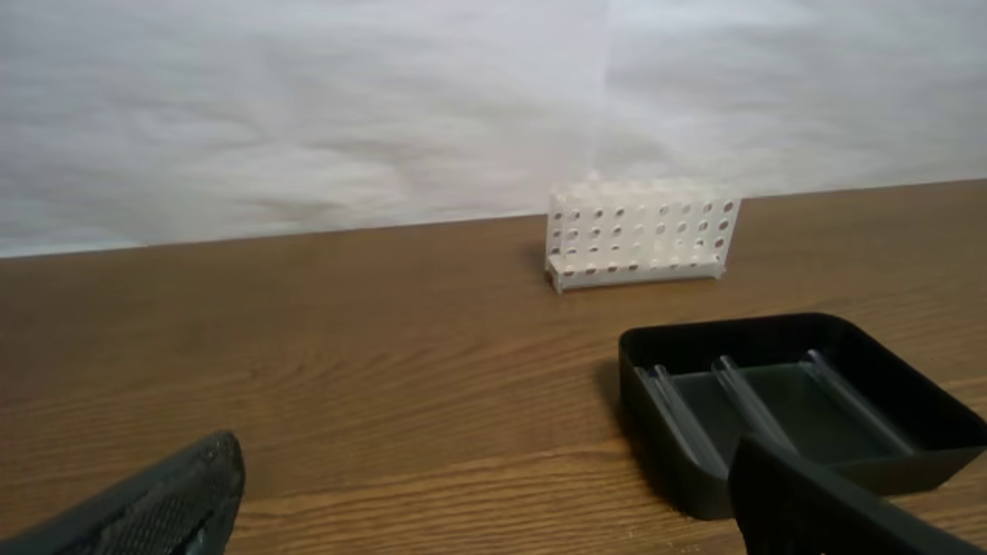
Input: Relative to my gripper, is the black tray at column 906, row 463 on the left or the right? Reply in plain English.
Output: Right, judging by the image.
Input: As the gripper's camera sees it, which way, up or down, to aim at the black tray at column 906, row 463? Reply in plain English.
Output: Shift down, then it points at the black tray at column 906, row 463.
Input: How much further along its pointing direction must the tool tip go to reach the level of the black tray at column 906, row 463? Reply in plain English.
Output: 0.133 metres along the approach axis.
